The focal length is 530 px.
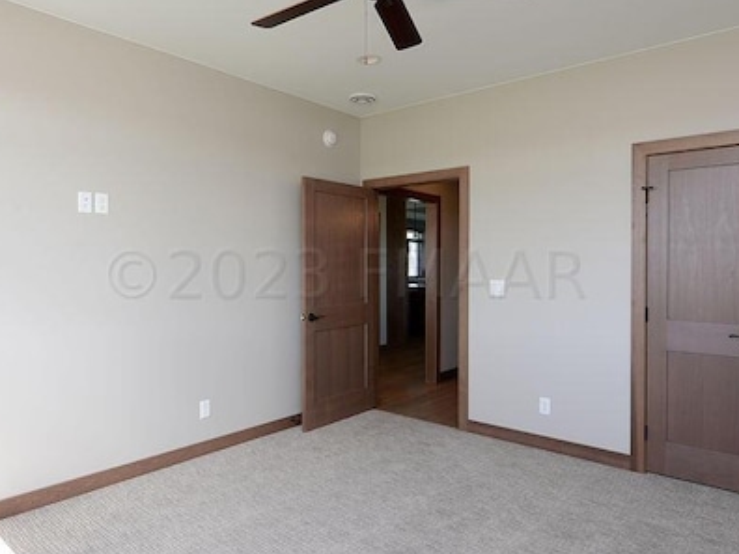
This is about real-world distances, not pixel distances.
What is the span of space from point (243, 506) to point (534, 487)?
1765mm

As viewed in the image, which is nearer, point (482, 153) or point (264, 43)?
point (264, 43)

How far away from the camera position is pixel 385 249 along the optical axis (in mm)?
8643

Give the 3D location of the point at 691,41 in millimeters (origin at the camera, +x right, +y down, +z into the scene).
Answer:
(1999, -1467, 3376)

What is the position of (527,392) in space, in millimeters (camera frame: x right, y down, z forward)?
(1191, 880, 4086)

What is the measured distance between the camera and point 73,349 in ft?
10.1

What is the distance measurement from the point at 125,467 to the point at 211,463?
1.83 ft

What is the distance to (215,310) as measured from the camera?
3.83m

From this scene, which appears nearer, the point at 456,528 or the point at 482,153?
the point at 456,528

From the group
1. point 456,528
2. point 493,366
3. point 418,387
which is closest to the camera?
point 456,528

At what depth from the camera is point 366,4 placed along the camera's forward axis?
2796 mm

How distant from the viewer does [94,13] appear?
9.59ft

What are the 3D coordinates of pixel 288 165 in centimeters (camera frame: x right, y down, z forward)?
(-69, -94, 439)

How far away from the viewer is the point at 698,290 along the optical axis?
11.1 feet

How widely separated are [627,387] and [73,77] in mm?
4023

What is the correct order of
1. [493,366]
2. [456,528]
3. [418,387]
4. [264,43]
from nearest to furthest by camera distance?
[456,528]
[264,43]
[493,366]
[418,387]

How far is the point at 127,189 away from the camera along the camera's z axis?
3.31m

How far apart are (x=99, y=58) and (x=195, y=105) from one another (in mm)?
681

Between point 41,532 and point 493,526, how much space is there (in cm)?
233

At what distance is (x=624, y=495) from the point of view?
10.6 ft

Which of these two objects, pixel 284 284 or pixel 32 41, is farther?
pixel 284 284

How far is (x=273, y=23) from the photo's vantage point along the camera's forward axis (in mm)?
2335

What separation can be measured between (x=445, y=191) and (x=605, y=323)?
2.78 metres
